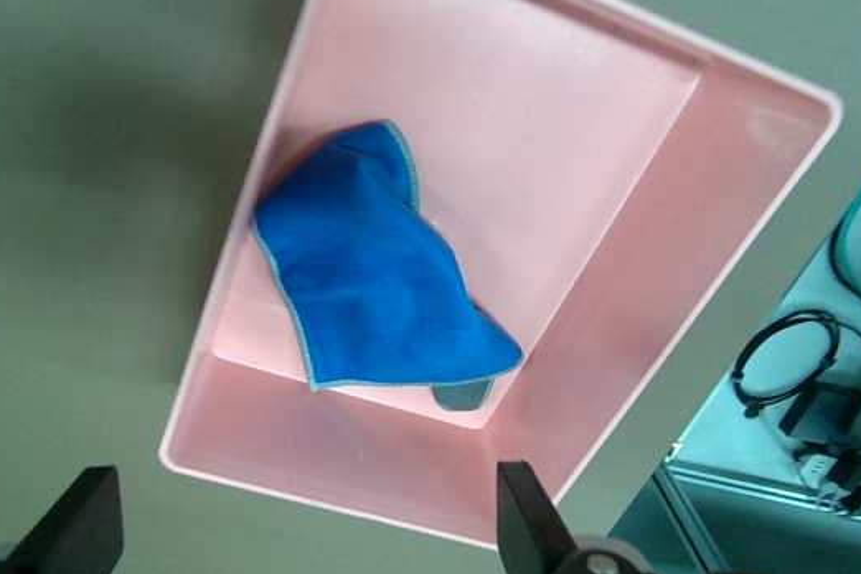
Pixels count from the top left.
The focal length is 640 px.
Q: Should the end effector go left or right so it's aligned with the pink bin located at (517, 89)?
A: I'm going with right.
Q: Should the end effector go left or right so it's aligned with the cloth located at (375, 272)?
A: I'm going with right.
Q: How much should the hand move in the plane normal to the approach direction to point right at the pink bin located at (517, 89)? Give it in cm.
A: You'd move 10.9 cm right and 12.3 cm up.
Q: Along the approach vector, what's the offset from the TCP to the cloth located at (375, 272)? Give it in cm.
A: 23.6 cm ahead.
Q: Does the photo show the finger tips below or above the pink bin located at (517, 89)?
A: In the photo, the finger tips are below the pink bin located at (517, 89).
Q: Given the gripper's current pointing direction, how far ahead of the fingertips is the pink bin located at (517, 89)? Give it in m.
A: It's 0.225 m.
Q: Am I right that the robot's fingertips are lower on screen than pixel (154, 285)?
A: Yes.
